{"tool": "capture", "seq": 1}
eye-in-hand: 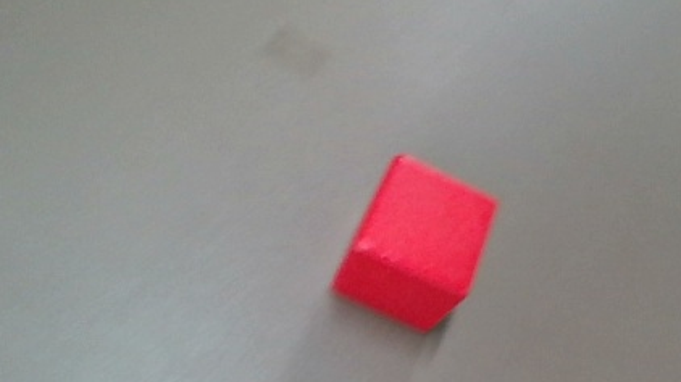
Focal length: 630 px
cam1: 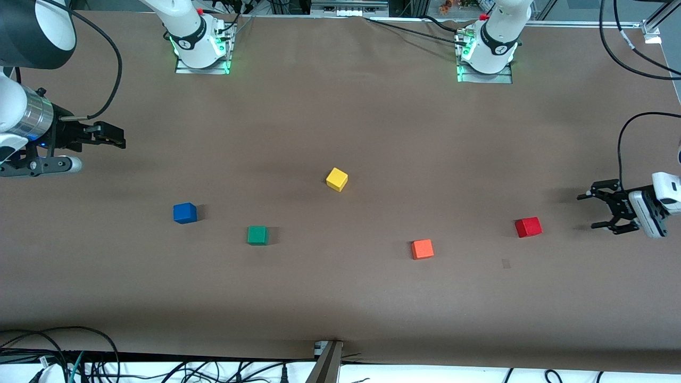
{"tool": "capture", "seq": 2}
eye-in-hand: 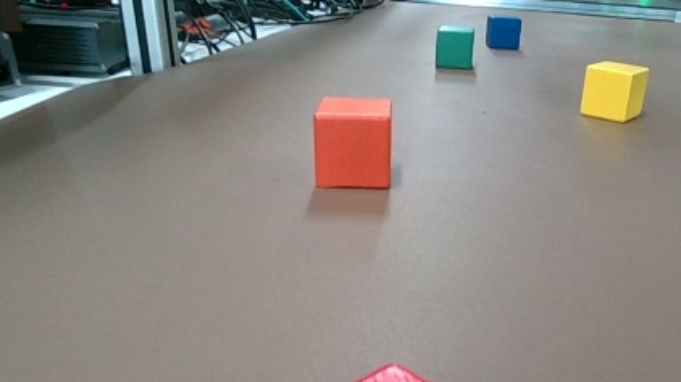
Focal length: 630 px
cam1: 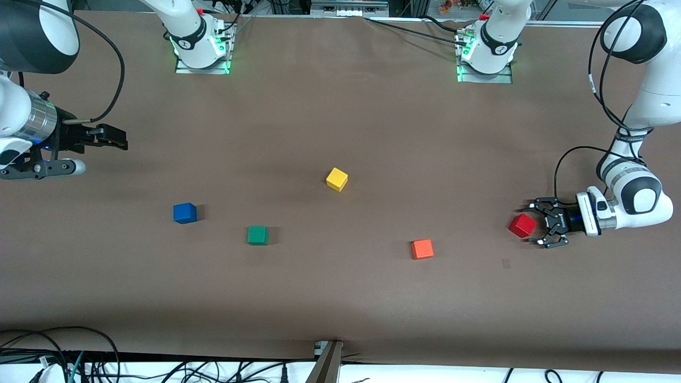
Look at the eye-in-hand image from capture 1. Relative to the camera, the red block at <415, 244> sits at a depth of 245 mm.
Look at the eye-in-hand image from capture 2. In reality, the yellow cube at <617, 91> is 61 mm wide.
